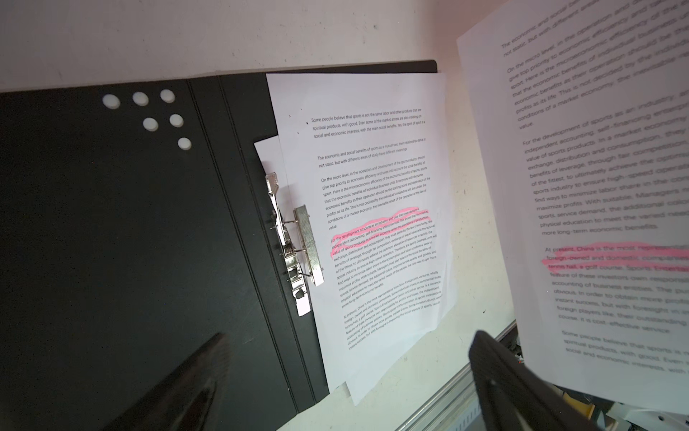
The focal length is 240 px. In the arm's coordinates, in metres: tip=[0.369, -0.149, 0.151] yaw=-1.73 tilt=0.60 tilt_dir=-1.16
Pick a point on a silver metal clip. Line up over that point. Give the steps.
Silver metal clip: at (300, 292)
Where the gripper would land: (265, 253)
Gap right in the picture ~ 0.030 m
Gap up in the picture ~ -0.042 m
Picture right, in the arm's axes = (cos(yaw), sin(yaw)) = (cos(-1.73), sin(-1.73)) = (-0.159, -0.987)
Picture up, in the arm's axes = (-sin(yaw), cos(yaw)) = (0.987, -0.159)
Move = gap right * picture right + gap up * picture up = 0.030 * (-0.159, -0.987) + (-0.042) * (0.987, -0.159) = (-0.046, -0.023) m
New position = tip + move = (0.369, -0.149) + (-0.046, -0.023) = (0.323, -0.172) m
Length of the move = sqrt((-0.046)**2 + (-0.023)**2) = 0.051 m
Lined up before moving (within 0.02 m)? 0.051 >= 0.02, so no
